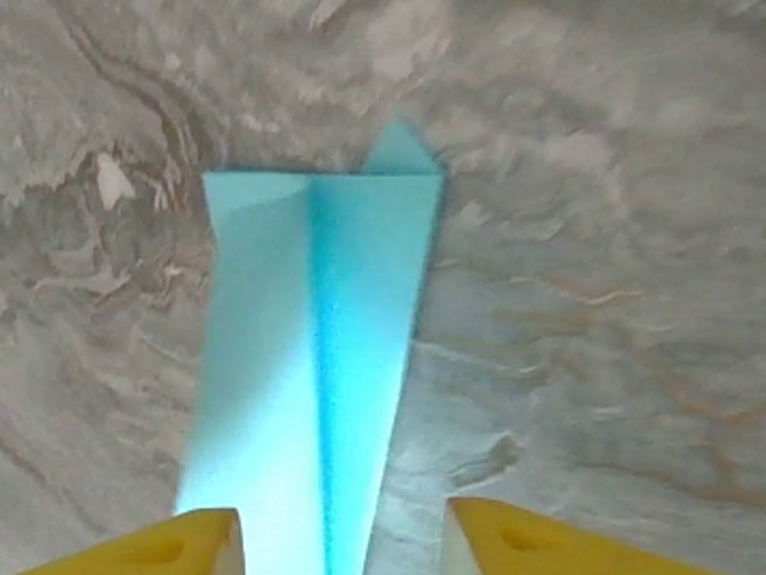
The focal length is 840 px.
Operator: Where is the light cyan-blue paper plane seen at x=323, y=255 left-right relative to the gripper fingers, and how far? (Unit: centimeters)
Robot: left 0.3 centimetres
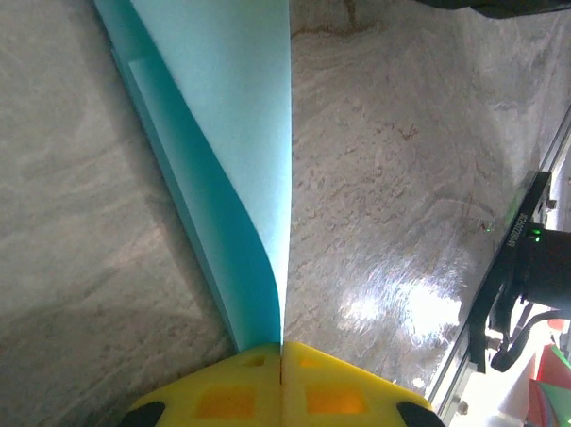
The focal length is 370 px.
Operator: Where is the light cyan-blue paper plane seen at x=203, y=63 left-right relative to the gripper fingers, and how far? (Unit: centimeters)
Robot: left 1.3 centimetres
